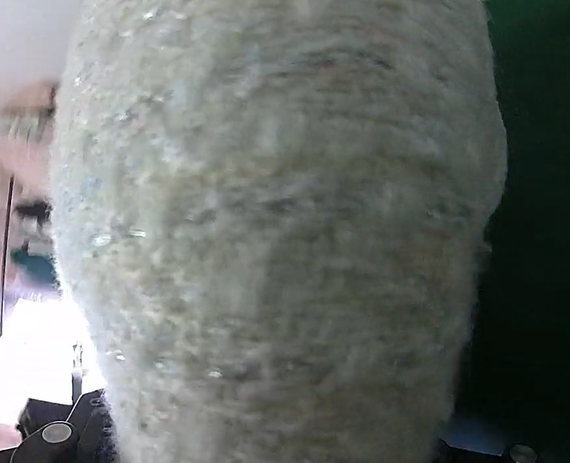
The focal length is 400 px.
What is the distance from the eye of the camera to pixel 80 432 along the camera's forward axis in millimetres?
76

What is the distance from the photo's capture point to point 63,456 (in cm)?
6.7

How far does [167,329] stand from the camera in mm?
57

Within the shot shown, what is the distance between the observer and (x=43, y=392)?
2995mm

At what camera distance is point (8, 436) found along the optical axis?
178.4 centimetres
